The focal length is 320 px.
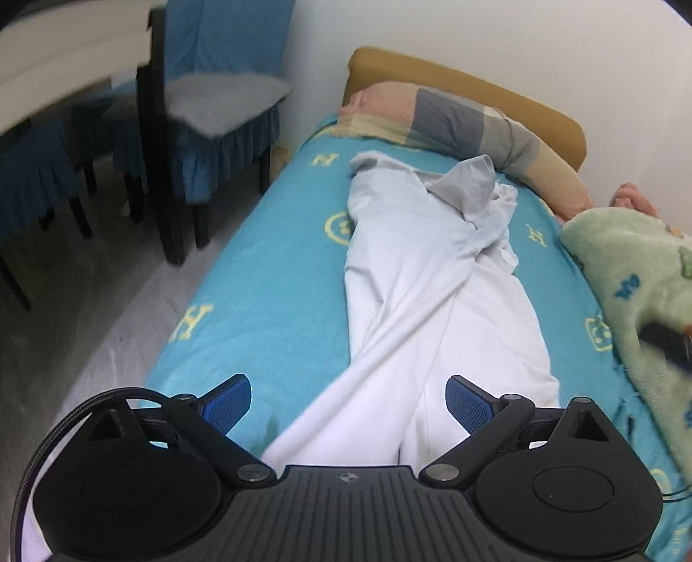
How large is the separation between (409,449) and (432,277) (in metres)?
0.17

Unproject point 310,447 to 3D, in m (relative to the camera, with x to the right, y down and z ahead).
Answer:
(-0.025, 0.096, 0.196)

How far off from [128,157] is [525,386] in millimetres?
1022

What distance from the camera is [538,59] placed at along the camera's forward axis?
695mm

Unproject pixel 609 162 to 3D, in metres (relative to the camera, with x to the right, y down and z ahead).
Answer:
(0.992, -0.529, 0.840)

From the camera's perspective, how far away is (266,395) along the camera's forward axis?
236 mm

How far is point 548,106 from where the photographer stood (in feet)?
2.62

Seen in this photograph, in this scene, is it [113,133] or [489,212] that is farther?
[113,133]

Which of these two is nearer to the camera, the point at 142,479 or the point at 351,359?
the point at 142,479

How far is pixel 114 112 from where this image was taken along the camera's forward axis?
541mm

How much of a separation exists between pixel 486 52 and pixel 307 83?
63.3 cm

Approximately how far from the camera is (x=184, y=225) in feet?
2.77

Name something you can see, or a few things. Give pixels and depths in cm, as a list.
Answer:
- white garment [414,303]: 29.8 cm
- turquoise bed [268,269]: 32.9 cm
- pillow [454,121]: 59.6 cm

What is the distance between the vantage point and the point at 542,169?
59.9 centimetres

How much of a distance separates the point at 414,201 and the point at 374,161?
0.11 metres

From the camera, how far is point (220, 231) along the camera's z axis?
0.94 meters

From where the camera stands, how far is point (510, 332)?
29.9 cm

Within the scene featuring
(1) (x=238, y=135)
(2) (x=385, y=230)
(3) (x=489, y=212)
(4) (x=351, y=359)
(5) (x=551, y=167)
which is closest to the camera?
(4) (x=351, y=359)
